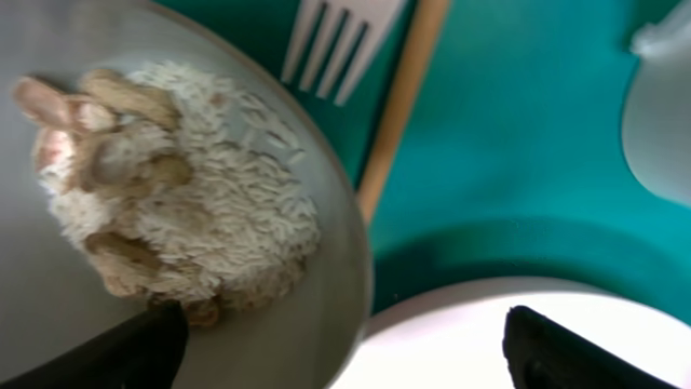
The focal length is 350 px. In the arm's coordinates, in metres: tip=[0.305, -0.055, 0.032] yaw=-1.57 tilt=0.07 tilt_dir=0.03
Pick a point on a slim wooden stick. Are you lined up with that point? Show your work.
Slim wooden stick: at (400, 111)
Spot straight below the gripper: (343, 304)
Offset right in the image ~ 0.016 m
Offset up in the image ~ 0.052 m
Image right, in the arm's axes = (cos(yaw), sin(yaw)) = (cos(-1.57), sin(-1.57)) = (0.001, -1.000)
Image up, in the arm's axes = (-sin(yaw), cos(yaw)) = (1.000, 0.001)
Move = offset right * image right + offset up * image up = 0.016 * (0.001, -1.000) + 0.052 * (1.000, 0.001) = (0.052, -0.016) m
Goal = tip + move = (0.305, -0.055) + (0.052, -0.016) = (0.357, -0.071) m
Distance to move = sqrt(0.052**2 + (-0.016)**2) = 0.054 m
Lined up (within 0.02 m)? 0.054 >= 0.02, so no
